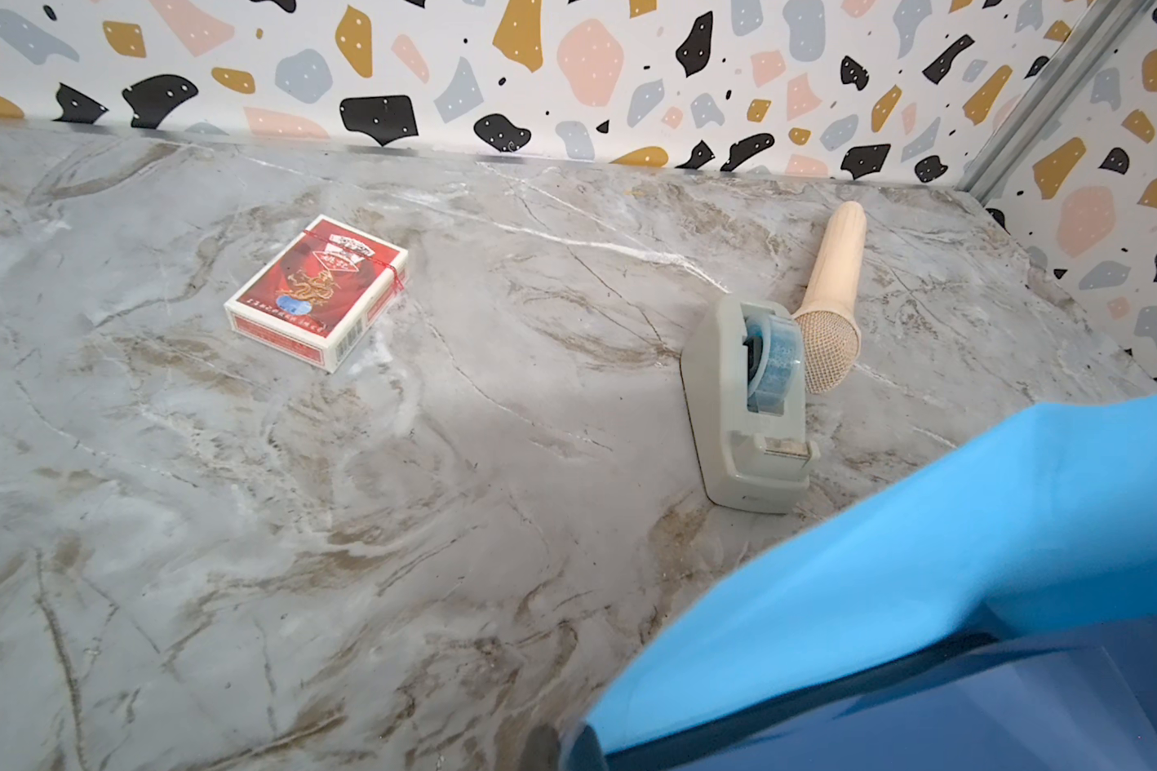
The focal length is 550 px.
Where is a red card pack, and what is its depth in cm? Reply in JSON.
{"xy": [320, 292], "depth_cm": 30.0}
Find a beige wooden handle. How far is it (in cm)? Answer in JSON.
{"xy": [836, 272], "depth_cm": 39.8}
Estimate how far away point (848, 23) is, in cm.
48.2
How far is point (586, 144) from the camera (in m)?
0.50
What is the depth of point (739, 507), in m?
0.30
